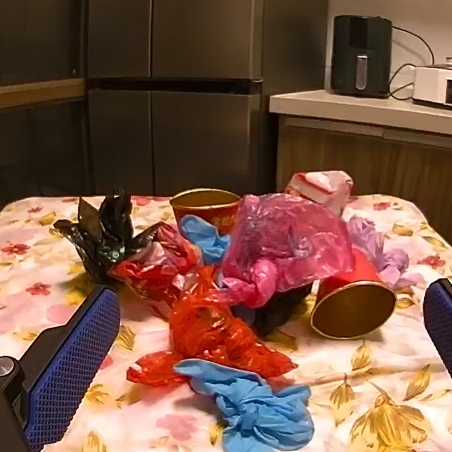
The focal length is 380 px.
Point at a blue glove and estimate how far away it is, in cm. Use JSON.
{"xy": [264, 420], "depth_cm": 23.2}
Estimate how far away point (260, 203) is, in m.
0.328
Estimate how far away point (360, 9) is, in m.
1.451
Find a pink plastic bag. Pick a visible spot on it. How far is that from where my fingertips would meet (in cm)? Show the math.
Where the fingertips would meet: pixel (271, 282), depth ≈ 13.1 cm
Pink plastic bag: pixel (288, 243), depth ≈ 32.4 cm
Forward = object depth − fingertip depth = 32.4 − 13.1 = 19.3 cm
Right of the fingertips ≈ 1.4 cm
Down from the fingertips ≈ 1.7 cm
Straight-line distance = √(forward² + right² + down²) = √(19.3² + 1.4² + 1.7²) = 19.4 cm
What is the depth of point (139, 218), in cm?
57.4
